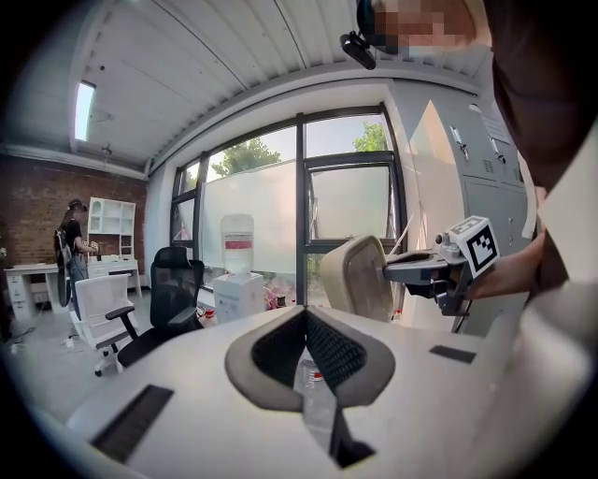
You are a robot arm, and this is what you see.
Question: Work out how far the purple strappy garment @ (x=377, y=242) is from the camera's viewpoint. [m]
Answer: I'd need a view that shows the purple strappy garment, and this one doesn't.

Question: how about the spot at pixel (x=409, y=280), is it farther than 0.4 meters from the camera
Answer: No.

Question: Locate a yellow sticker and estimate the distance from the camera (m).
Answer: This image doesn't seem to have a yellow sticker in it.

